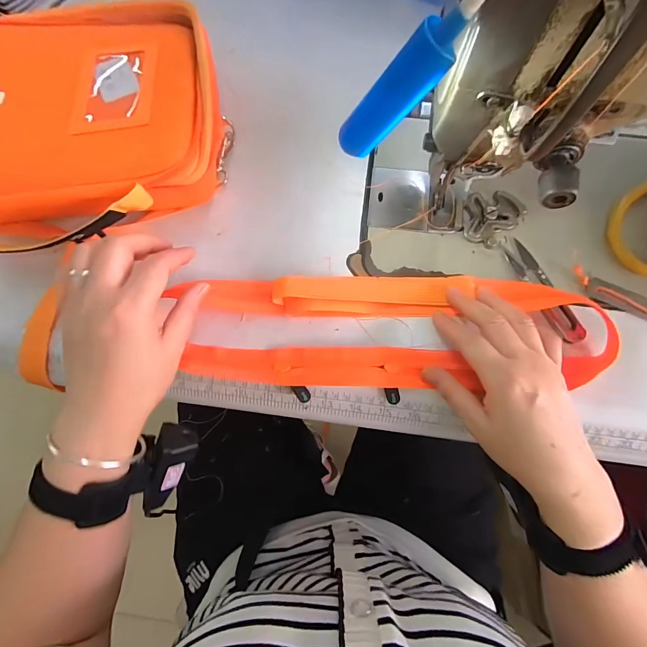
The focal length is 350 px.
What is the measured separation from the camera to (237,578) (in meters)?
0.37

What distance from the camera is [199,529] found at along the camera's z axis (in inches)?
17.47

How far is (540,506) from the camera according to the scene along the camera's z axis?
0.798ft

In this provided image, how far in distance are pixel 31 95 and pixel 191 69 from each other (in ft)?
0.44

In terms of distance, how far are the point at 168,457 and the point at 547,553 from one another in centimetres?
28.9

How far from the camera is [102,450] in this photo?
0.24 m

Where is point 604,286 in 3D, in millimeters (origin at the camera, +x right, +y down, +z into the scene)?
(245, -33, 305)

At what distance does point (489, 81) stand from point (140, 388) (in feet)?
0.87

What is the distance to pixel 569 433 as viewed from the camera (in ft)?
0.78

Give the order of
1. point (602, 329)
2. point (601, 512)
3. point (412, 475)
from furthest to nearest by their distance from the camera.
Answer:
point (412, 475) > point (602, 329) > point (601, 512)

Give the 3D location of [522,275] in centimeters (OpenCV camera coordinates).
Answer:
(17.6, -4.3, 30.8)

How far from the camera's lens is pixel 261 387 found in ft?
1.00

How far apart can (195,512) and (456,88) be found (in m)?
0.52

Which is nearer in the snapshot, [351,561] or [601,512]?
[601,512]

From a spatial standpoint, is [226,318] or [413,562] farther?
[413,562]

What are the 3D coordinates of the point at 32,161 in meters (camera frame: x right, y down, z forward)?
(-0.236, -0.131, 0.283)

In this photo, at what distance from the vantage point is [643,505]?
2.527ft

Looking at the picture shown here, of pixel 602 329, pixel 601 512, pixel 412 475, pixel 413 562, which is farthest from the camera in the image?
pixel 412 475

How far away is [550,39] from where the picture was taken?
149 millimetres

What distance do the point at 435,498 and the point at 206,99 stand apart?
48.4cm

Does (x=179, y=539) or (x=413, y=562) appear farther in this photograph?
(x=179, y=539)

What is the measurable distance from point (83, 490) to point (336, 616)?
7.14 inches

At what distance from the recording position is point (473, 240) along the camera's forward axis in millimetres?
319
